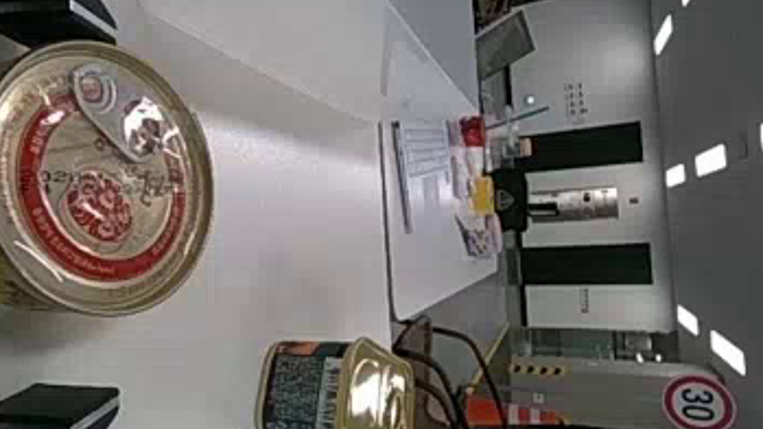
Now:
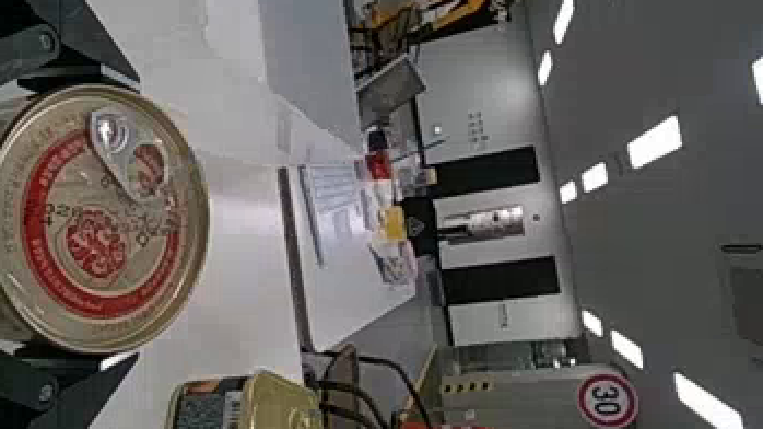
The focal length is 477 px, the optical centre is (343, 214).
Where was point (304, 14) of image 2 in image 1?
out of view
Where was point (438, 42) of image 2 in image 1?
[543, 3]
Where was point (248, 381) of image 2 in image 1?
[348, 349]
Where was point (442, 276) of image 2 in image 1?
[521, 255]
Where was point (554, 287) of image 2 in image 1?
[646, 277]
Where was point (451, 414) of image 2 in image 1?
[518, 395]
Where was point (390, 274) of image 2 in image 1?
[475, 247]
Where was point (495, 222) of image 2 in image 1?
[585, 202]
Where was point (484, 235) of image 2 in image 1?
[572, 215]
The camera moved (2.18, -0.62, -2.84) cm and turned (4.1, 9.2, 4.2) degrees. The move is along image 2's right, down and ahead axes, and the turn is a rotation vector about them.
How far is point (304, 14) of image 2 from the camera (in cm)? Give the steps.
Same point in image 1: out of view, so can't triangulate
Depth by eye ~ 44.8 cm
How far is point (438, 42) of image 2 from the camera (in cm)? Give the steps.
Same point in image 1: (543, 3)
Lens distortion: small
Corrected for the turn = (543, 3) rotated by (-4.1, -9.2, -4.2) degrees = (440, 41)
Parallax in x = 440 - 438 = 2 px, too small to triangulate
Depth by eye ~ 780.4 cm
